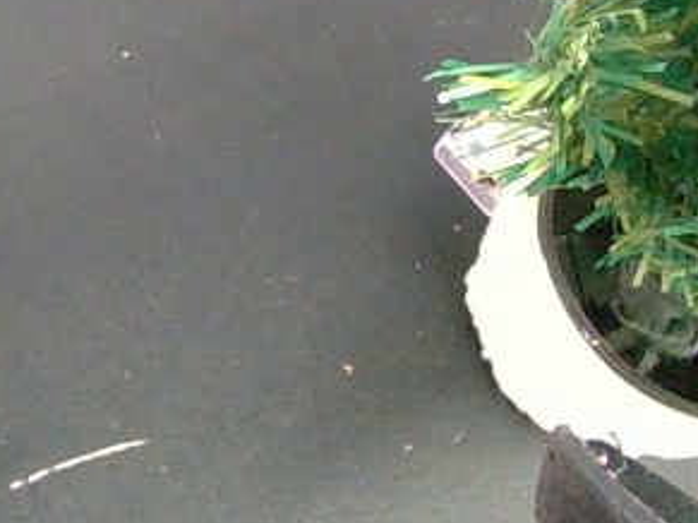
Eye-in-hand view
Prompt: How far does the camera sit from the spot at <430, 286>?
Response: 33.7 cm

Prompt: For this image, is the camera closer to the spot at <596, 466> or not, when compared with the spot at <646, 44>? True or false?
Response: true

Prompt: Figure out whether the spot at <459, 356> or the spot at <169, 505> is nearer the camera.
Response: the spot at <169, 505>

